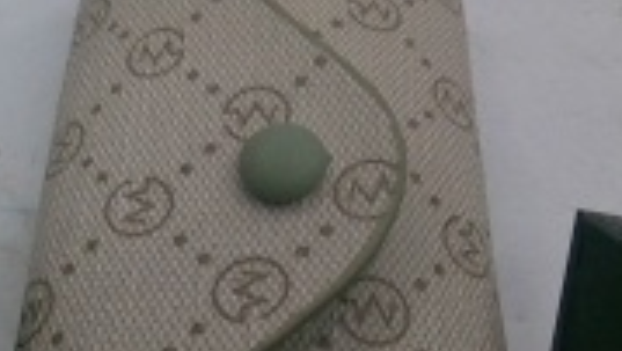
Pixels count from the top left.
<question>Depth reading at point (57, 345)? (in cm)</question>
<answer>8.0</answer>
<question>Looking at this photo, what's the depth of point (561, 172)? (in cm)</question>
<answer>13.3</answer>
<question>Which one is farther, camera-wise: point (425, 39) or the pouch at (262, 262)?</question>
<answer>point (425, 39)</answer>
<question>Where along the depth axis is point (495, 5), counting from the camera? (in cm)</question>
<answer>15.6</answer>
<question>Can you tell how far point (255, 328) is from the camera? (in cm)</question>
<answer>7.9</answer>
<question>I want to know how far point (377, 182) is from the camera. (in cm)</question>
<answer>8.8</answer>
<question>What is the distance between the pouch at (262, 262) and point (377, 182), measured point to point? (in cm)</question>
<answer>1.6</answer>
